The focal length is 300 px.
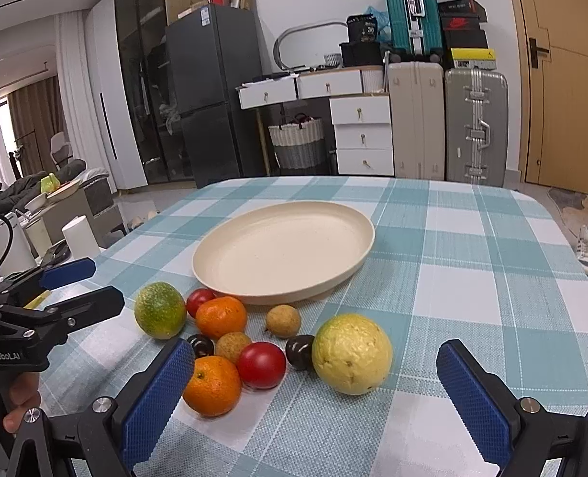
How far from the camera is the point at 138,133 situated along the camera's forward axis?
8.804 feet

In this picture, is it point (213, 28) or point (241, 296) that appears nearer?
point (241, 296)

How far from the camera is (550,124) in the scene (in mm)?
1303

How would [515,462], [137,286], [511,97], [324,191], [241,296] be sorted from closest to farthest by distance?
[515,462] → [241,296] → [137,286] → [324,191] → [511,97]

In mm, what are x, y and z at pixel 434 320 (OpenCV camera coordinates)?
(112, 65, 208)

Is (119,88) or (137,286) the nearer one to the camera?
(137,286)

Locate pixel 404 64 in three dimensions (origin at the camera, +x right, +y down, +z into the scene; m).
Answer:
(0.578, -0.964, 1.313)

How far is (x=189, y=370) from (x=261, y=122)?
2.148m

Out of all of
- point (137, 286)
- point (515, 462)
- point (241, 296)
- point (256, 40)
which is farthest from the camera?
point (256, 40)

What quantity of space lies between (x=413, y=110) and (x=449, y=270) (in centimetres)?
147.4

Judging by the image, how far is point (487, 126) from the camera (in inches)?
47.93

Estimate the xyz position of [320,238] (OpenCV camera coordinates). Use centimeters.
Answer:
(3.1, 0.0, 34.9)

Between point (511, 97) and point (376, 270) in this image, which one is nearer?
point (376, 270)

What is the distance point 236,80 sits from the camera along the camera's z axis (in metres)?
1.905

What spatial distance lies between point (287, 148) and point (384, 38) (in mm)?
984

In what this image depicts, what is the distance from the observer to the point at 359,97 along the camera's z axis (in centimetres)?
156.3

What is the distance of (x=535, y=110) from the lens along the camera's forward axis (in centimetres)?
132.9

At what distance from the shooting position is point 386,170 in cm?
172.1

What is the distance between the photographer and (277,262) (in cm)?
31.8

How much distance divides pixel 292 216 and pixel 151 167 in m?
2.967

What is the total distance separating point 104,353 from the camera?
0.757 ft

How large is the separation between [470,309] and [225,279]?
0.241 m

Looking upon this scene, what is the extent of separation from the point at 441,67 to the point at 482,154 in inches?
20.93
